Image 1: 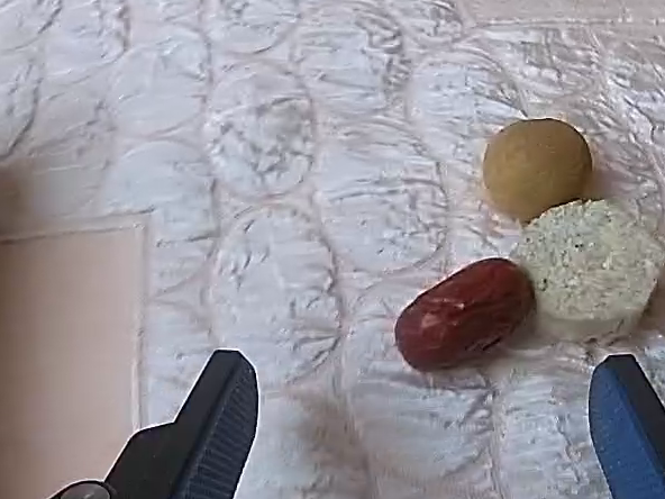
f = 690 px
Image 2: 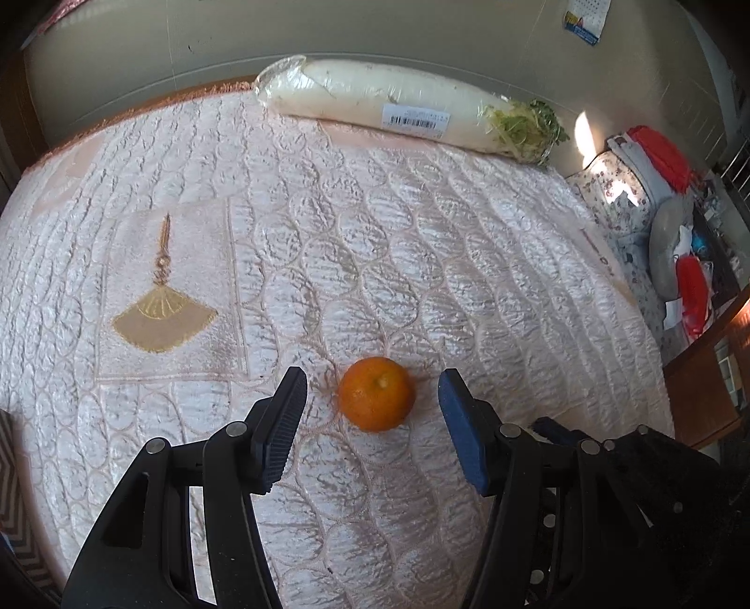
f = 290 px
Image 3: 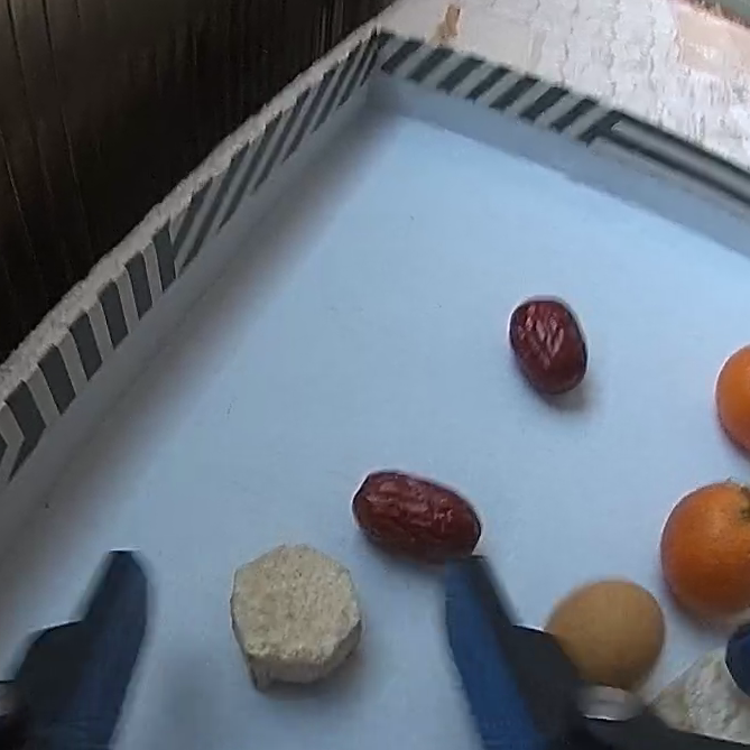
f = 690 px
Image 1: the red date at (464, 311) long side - 3.0cm
